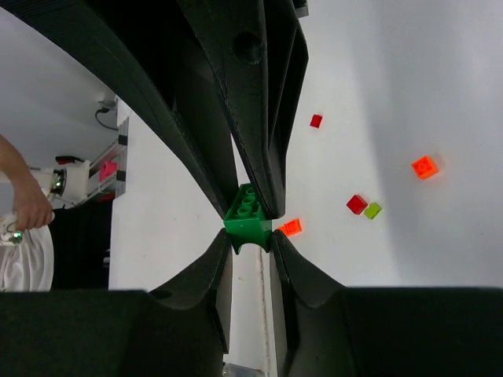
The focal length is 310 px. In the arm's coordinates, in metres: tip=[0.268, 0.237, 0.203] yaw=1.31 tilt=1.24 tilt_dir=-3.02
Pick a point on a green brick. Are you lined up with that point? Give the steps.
Green brick: at (247, 224)
Where the gripper would land if it went straight down: (418, 247)
Error right in the image ≈ 0.014 m (measured parallel to the ground, though from here the point appears left of the landing spot)
Error up in the image ≈ 0.004 m
Image right, in the arm's axes = (cos(yaw), sin(yaw)) = (cos(1.31), sin(1.31)) = (0.258, 0.966)
Image up, in the arm's axes = (-sin(yaw), cos(yaw)) = (-0.966, 0.258)
Move = error right × image right + error up × image up = 0.014 × (0.258, 0.966) + 0.004 × (-0.966, 0.258) = (0.000, 0.015) m
New position = tip + move = (0.268, 0.237) + (0.000, 0.015) = (0.268, 0.252) m
Length of the move = √(0.000² + 0.015²) = 0.015 m
Lined up (within 0.02 m)? 0.015 < 0.02, so yes
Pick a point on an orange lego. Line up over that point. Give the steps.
Orange lego: at (425, 168)
Where the gripper would land if it went straight down: (418, 247)
Error right in the image ≈ 0.018 m
Error up in the image ≈ 0.072 m
Image right, in the arm's axes = (cos(yaw), sin(yaw)) = (cos(1.31), sin(1.31)) = (0.258, 0.966)
Image up, in the arm's axes = (-sin(yaw), cos(yaw)) = (-0.966, 0.258)
Move = error right × image right + error up × image up = 0.018 × (0.258, 0.966) + 0.072 × (-0.966, 0.258) = (-0.065, 0.036) m
New position = tip + move = (0.268, 0.237) + (-0.065, 0.036) = (0.203, 0.273) m
Length of the move = √((-0.065)² + 0.036²) = 0.074 m
Lined up before the move (within 0.02 m)? 0.074 ≥ 0.02, so no
